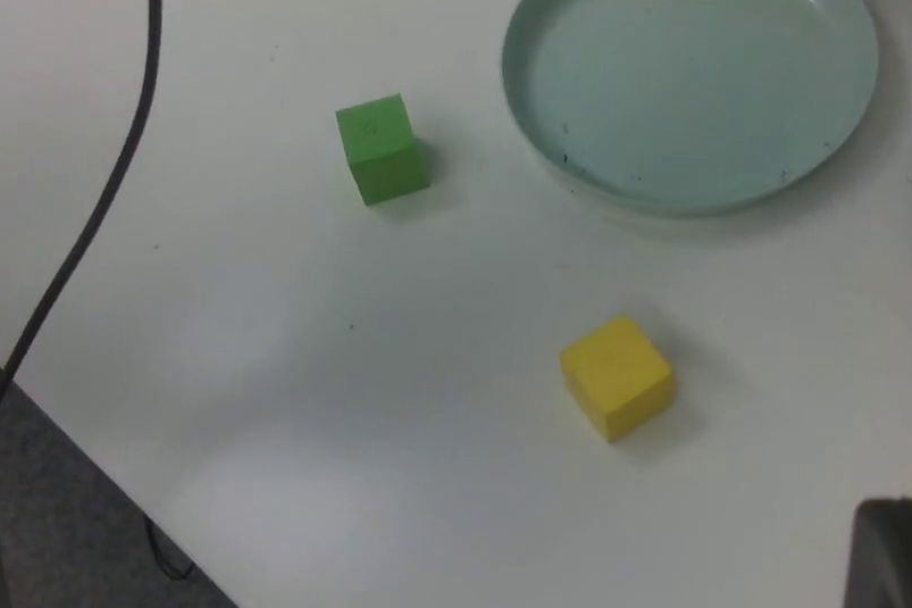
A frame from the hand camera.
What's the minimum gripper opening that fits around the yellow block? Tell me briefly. That'd be about 4.0 cm.
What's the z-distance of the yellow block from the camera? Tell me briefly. The camera is 43.3 cm from the yellow block.
